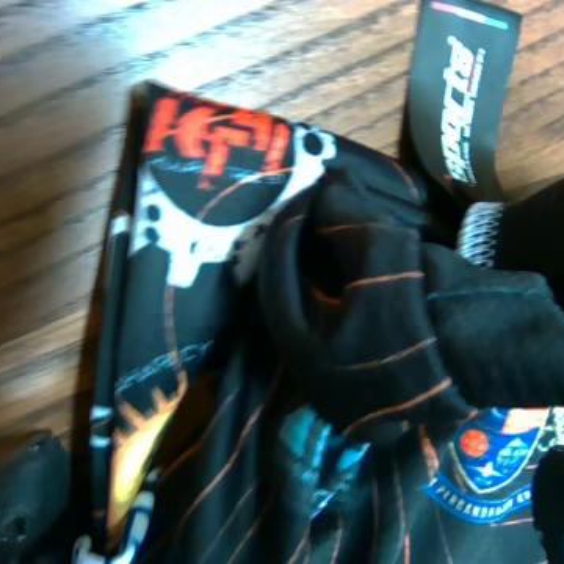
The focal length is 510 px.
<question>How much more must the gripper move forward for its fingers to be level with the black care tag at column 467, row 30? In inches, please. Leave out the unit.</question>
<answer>2.1</answer>
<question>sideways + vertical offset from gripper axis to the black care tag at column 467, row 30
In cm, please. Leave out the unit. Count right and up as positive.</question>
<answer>[3.7, 7.3]</answer>
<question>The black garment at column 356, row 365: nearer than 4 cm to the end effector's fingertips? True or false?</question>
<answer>True.</answer>
